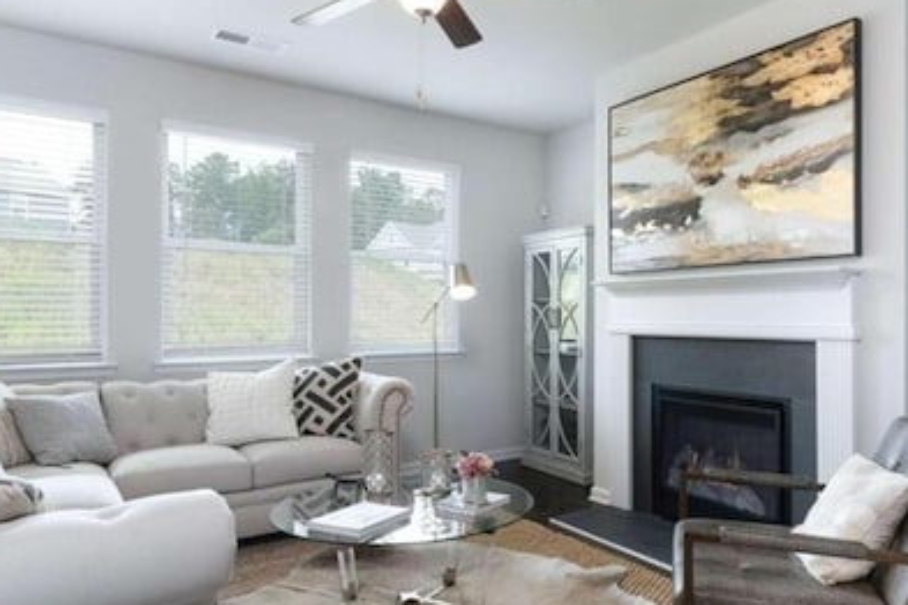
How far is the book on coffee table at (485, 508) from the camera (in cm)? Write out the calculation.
Opposite edges: (435, 507), (510, 500)
Actual size: about 30.0 cm
Apparent size = sqrt((510 - 435)^2 + (507 - 500)^2) = 75 px
Focal length: about 670 px
Distance from the camera = focal length * actual size / apparent size = 670 * 30.0 / 75 = 268.0 cm
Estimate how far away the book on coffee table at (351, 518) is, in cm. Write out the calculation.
Opposite edges: (307, 520), (407, 520)
Actual size: about 36.9 cm
Apparent size = 407 - 307 = 100 px
Distance from the camera = focal length * actual size / apparent size = 670 * 36.9 / 100 = 247.2 cm
